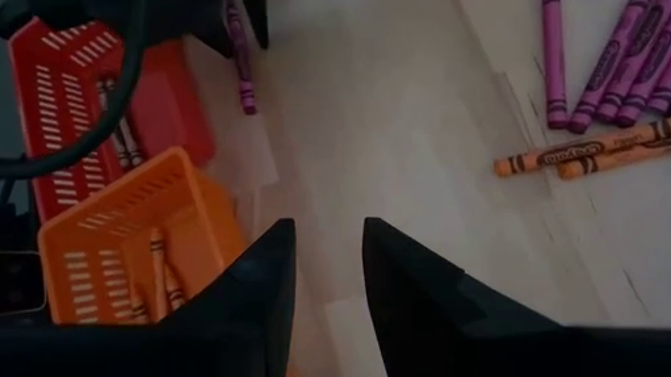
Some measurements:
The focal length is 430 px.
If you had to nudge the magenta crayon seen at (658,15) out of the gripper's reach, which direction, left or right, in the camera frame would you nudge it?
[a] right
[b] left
[a] right
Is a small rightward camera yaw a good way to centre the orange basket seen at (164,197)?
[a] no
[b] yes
[a] no
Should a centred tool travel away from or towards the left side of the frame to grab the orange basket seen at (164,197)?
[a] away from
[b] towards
[b] towards
